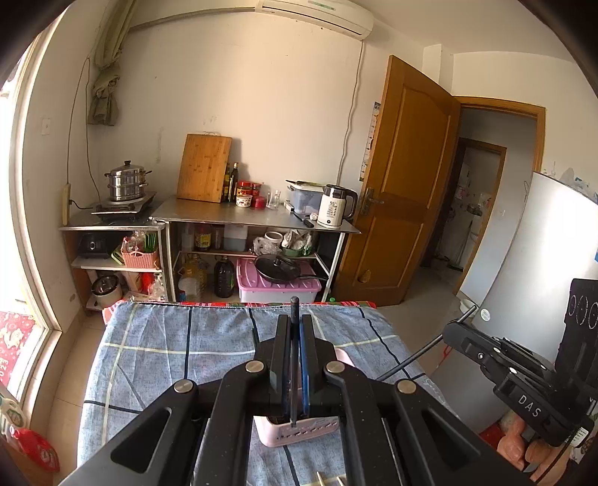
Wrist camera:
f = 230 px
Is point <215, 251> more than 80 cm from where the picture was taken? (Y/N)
Y
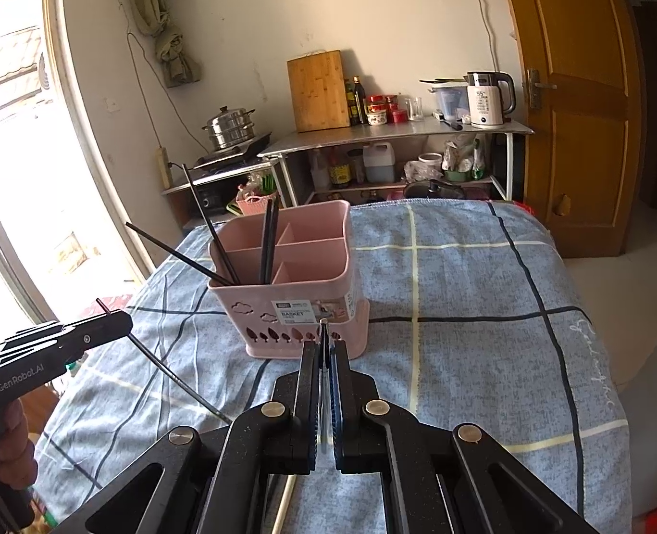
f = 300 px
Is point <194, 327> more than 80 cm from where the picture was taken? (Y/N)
N
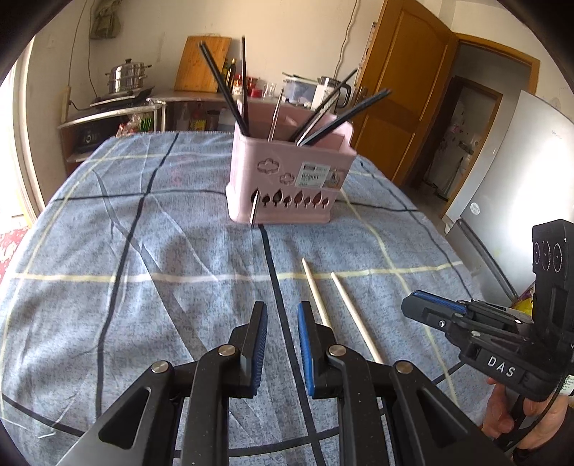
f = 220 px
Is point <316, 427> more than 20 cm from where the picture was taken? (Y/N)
N
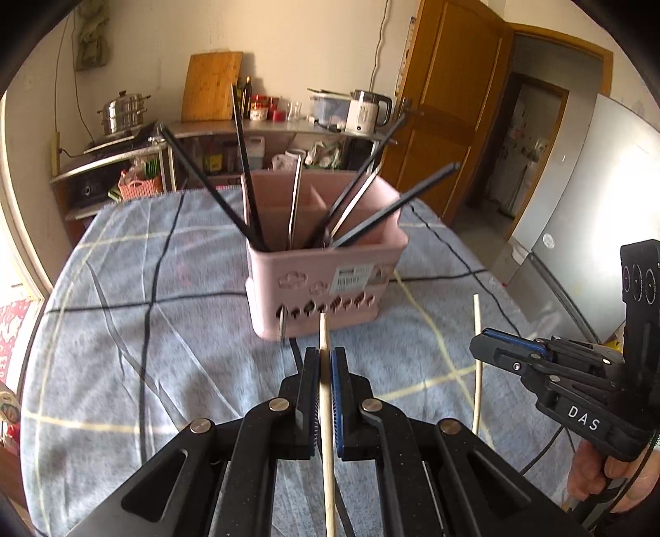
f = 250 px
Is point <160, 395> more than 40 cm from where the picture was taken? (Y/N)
N
